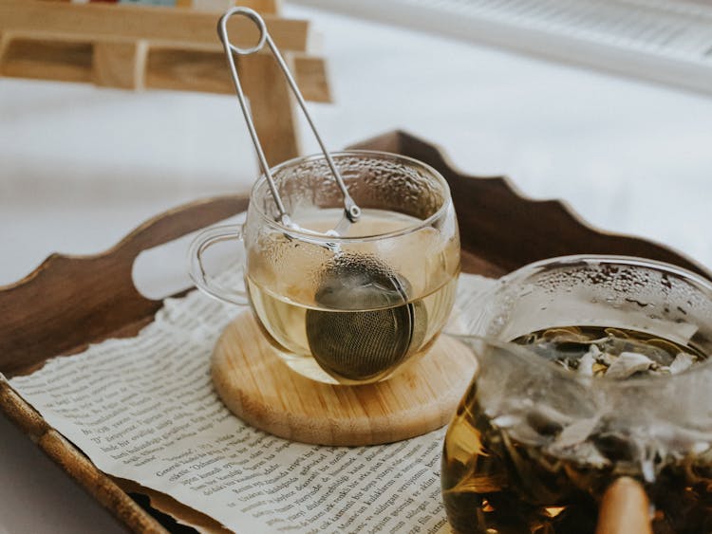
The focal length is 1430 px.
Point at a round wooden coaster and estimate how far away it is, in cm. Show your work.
Pixel: (335, 404)
Edge pixels: (214, 383), (457, 402)
Size in the image = sqrt((457 - 214)^2 + (402 - 383)^2) = 244 px
Physical size ≈ 10.2 cm
Depth = focal length * physical size / size in the image = 1430 * 10.2 / 244 = 59.8 cm
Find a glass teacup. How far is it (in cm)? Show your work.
Pixel: (346, 270)
Edge pixels: (201, 289), (458, 236)
Size in the image = sqrt((458 - 201)^2 + (289 - 236)^2) = 262 px
Physical size ≈ 10.6 cm
Depth = focal length * physical size / size in the image = 1430 * 10.6 / 262 = 57.9 cm
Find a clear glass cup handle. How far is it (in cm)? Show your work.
Pixel: (199, 267)
Edge pixels: (209, 228), (220, 300)
Size in the image = sqrt((220 - 209)^2 + (300 - 228)^2) = 73 px
Physical size ≈ 3.2 cm
Depth = focal length * physical size / size in the image = 1430 * 3.2 / 73 = 62.7 cm
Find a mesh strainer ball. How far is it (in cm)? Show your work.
Pixel: (364, 319)
Edge pixels: (362, 379), (365, 256)
Size in the image = sqrt((365 - 362)^2 + (379 - 256)^2) = 123 px
Physical size ≈ 4.9 cm
Depth = focal length * physical size / size in the image = 1430 * 4.9 / 123 = 57.0 cm
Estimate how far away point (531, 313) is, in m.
0.527
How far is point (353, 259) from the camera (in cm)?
56.4
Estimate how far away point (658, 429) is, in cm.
46.2
